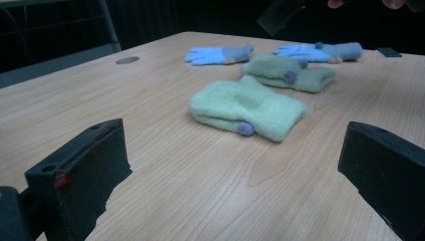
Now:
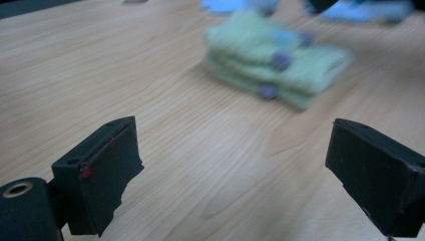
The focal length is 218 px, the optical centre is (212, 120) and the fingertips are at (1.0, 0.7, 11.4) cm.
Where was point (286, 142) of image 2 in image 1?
[265, 172]
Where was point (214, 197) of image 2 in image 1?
[202, 230]
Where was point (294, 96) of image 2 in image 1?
[269, 131]
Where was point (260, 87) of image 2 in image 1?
[239, 126]
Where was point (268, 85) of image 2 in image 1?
[245, 123]
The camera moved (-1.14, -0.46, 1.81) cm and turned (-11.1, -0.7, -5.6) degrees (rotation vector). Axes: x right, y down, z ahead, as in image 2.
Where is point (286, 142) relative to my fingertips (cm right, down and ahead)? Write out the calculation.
Same point in image 1: (265, 172)
Lens distortion: small
Without the rotation = (265, 172) rotated by (11.1, 0.7, 5.6) degrees = (263, 134)
Disparity in x = 263 − 286 = -23 px
Pixels from centre = 263 − 212 = 51 px
Depth = (focal length × move right − pixels from centre × move ahead) ÷ disparity = (218 × (-1.14) − 51 × 1.81) ÷ (-23) = (-248.52 − 92.31) ÷ (-23) = -340.83 ÷ (-23) = 14.8 cm
Right of the camera = (x − centre x) × depth ÷ focal length = (286 − 212) × 14.8 ÷ 218 = 5.0 cm
Down from the camera = (y − centre y) × depth ÷ focal length = (142 − 120) × 14.8 ÷ 218 = 1.5 cm
From the fingertips = (right, down, depth) − fingertips = (5.0, 1.5, 14.8) − (1.0, 0.7, 11.4) = (4.0, 0.8, 3.4) cm
Between the fingers? no
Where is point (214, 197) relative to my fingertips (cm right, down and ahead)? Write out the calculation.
Same point in image 1: (202, 230)
Lens distortion: small
Without the rotation = (202, 230) rotated by (11.1, 0.7, 5.6) degrees = (197, 180)
Disparity in x = 197 − 214 = -17 px
Pixels from centre = 197 − 212 = -15 px
Depth = (focal length × move right − pixels from centre × move ahead) ÷ disparity = (218 × (-1.14) − (-15) × 1.81) ÷ (-17) = (-248.52 − (-27.15)) ÷ (-17) = -221.37 ÷ (-17) = 13.0 cm
Right of the camera = (x − centre x) × depth ÷ focal length = (214 − 212) × 13.0 ÷ 218 = 0.1 cm
Down from the camera = (y − centre y) × depth ÷ focal length = (197 − 120) × 13.0 ÷ 218 = 4.6 cm
From the fingertips = (right, down, depth) − fingertips = (0.1, 4.6, 13.0) − (1.0, 0.7, 11.4) = (-0.9, 3.9, 1.6) cm
Between the fingers? no
